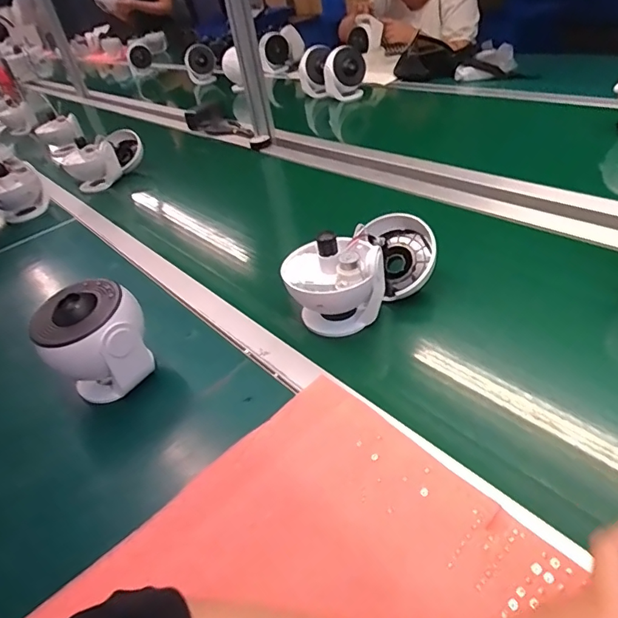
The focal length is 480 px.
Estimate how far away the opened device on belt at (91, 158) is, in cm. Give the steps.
Edges: (65, 172), (139, 137)
Physical span ~ 20.6 cm
Span in pixels = sqrt((139 - 65)**2 + (172 - 137)**2) = 82 px
Distance = focal length * physical span / span in pixels = 480 * 20.6 / 82 = 120.6 cm
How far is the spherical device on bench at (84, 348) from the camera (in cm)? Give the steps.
Edges: (56, 292), (136, 386)
Physical span ~ 14.5 cm
Span in pixels = sqrt((136 - 56)**2 + (386 - 292)**2) = 123 px
Distance = focal length * physical span / span in pixels = 480 * 14.5 / 123 = 56.6 cm
